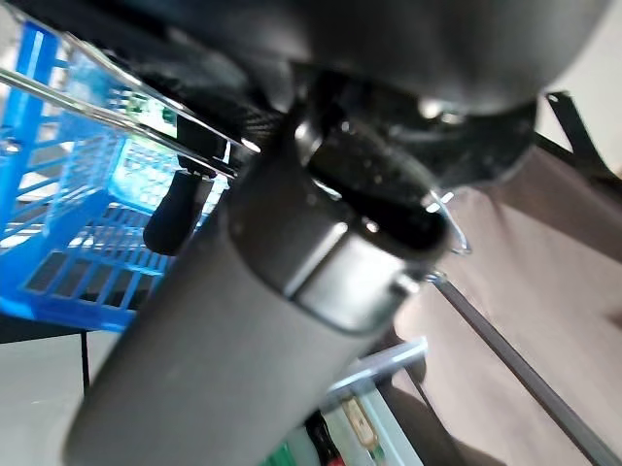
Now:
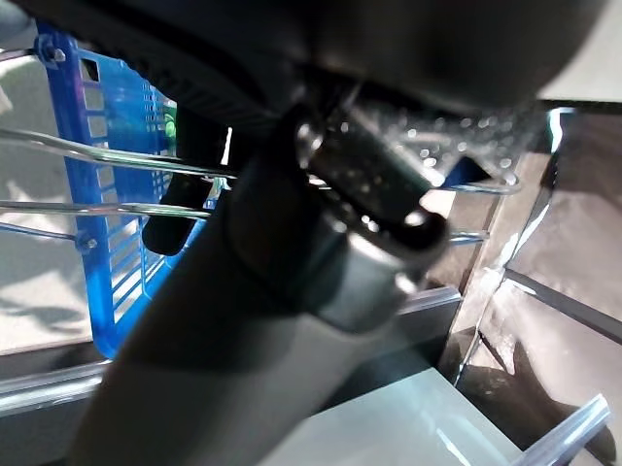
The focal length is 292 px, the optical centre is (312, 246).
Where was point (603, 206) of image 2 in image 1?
[488, 206]
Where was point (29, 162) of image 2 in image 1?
out of view
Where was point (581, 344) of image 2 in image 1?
[431, 303]
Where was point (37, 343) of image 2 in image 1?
out of view
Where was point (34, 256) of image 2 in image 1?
out of view
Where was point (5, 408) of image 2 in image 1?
out of view
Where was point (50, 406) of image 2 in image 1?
out of view
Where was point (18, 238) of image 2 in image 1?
out of view
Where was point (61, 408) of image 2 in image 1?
out of view
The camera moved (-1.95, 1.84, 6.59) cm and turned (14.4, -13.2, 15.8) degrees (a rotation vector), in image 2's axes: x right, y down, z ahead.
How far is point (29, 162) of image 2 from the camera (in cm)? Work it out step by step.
Match in image 1: out of view, so can't triangulate
Estimated depth ≈ 45.8 cm
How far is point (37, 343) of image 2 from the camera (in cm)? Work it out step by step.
Match in image 1: out of view, so can't triangulate
Estimated depth ≈ 57.6 cm
